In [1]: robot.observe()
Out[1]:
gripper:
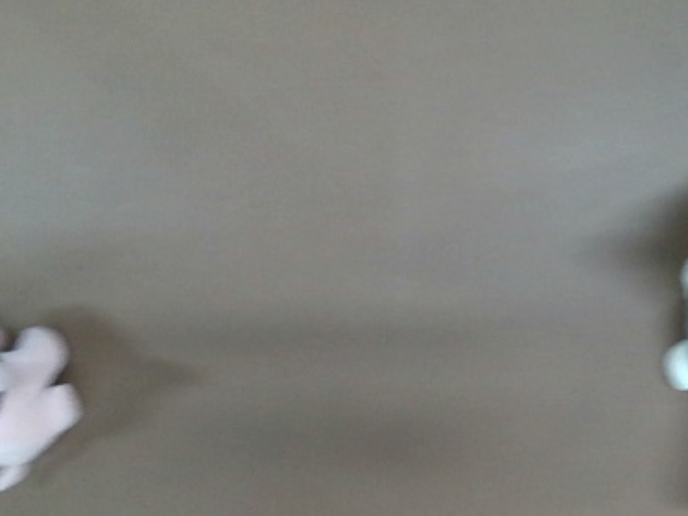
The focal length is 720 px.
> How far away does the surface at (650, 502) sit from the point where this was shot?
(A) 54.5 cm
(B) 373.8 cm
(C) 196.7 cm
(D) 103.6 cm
A
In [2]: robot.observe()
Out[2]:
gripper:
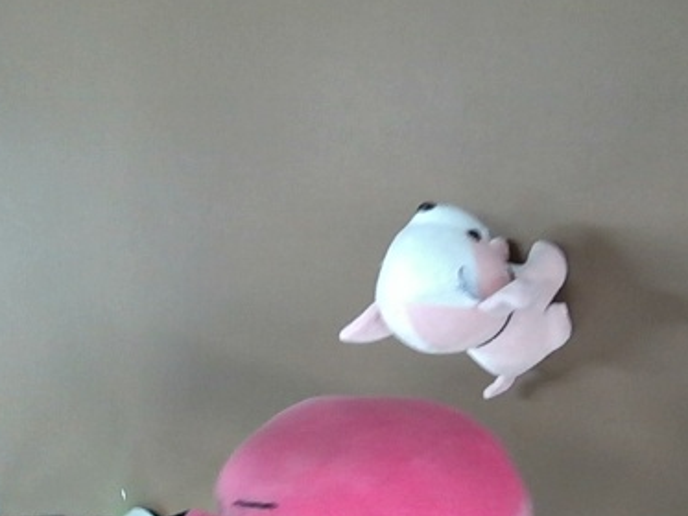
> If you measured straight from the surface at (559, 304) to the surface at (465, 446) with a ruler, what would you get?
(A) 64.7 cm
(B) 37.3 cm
B
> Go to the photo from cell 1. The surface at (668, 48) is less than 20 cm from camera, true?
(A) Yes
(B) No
B
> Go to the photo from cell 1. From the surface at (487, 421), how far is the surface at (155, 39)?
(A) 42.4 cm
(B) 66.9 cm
A
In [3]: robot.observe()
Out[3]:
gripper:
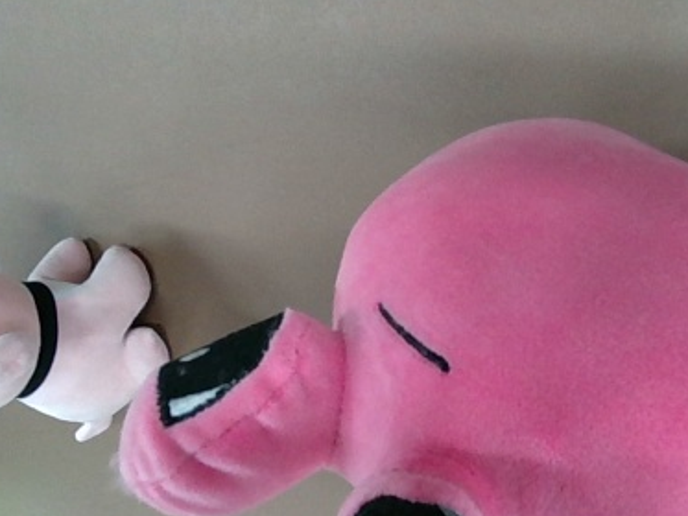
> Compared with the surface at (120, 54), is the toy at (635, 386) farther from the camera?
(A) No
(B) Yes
A
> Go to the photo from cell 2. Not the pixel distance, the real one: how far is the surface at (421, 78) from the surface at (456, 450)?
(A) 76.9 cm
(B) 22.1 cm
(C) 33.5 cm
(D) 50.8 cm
D
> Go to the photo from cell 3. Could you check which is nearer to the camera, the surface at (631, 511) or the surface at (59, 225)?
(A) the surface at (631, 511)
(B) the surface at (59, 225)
A
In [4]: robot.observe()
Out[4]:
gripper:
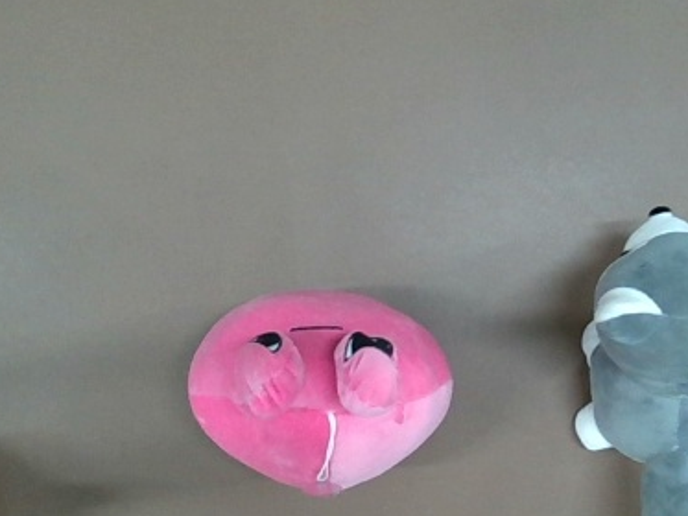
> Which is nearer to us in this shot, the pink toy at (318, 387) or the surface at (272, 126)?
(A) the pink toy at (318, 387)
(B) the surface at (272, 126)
A
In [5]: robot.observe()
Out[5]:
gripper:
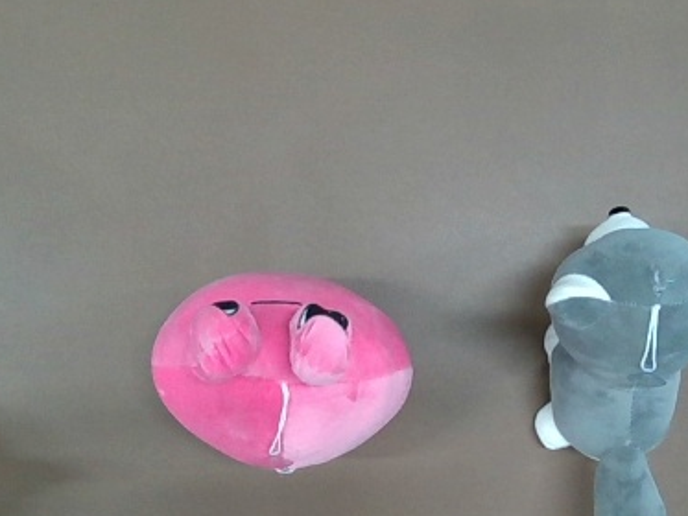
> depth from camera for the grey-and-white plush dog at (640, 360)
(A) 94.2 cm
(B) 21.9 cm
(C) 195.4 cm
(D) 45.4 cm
D
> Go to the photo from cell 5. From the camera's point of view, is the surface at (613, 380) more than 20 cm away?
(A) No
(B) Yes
B
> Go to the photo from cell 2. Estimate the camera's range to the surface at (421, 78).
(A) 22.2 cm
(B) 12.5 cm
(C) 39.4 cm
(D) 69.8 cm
D
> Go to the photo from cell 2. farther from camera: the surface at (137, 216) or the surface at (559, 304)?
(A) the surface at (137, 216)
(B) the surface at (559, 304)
A
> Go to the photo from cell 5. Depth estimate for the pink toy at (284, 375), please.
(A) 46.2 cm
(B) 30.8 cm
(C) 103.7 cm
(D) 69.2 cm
A
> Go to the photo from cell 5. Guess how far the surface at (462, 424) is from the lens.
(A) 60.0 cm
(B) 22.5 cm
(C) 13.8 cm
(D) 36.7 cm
A
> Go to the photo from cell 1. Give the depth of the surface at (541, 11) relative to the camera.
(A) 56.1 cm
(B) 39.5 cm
A
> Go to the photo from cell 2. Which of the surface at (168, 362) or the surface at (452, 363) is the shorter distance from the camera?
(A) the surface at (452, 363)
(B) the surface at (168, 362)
A
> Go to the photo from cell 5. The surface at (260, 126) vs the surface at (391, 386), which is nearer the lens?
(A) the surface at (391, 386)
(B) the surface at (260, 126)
A
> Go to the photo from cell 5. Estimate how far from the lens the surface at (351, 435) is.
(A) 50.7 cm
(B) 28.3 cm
A
